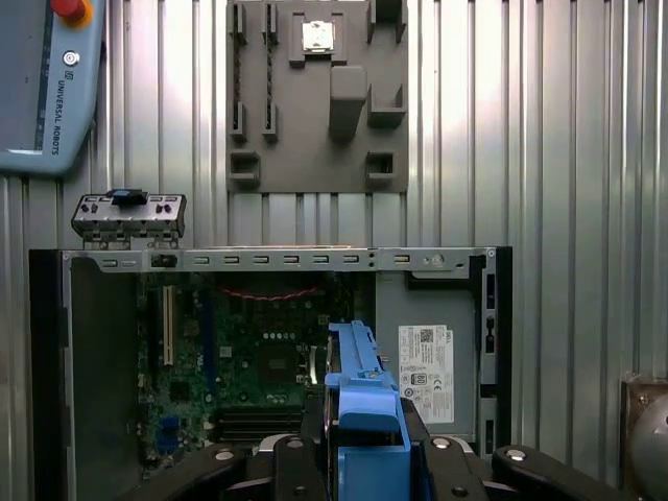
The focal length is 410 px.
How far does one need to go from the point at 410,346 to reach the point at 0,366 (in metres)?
0.48

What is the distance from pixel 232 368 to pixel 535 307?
0.36 meters

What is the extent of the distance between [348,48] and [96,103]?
29.7cm

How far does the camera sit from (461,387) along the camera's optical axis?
0.32m

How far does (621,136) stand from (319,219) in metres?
0.37

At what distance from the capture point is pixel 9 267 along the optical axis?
476 mm

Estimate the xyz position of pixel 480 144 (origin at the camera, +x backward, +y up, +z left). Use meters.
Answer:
(-0.481, 0.130, -0.171)

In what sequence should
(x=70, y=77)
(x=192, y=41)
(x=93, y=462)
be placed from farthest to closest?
(x=192, y=41)
(x=70, y=77)
(x=93, y=462)

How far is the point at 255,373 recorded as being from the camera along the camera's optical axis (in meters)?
0.46

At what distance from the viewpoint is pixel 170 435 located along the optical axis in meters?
0.46

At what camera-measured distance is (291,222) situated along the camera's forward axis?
477mm

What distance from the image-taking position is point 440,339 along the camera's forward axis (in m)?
0.32

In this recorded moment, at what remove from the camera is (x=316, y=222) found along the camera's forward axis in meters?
0.48

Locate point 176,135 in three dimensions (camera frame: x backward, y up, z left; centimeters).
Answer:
(-47.7, 14.0, 18.2)

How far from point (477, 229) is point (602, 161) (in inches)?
6.71

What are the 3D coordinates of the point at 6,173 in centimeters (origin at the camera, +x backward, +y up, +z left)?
(-47.2, 9.5, 37.9)

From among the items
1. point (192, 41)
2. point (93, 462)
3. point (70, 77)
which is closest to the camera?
point (93, 462)

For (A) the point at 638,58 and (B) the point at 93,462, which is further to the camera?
(A) the point at 638,58

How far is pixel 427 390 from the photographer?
1.057 ft

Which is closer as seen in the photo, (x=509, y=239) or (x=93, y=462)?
(x=93, y=462)

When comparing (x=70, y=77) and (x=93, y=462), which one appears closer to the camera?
(x=93, y=462)

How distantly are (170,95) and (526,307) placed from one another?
0.48 metres

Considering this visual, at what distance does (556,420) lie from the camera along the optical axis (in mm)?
487
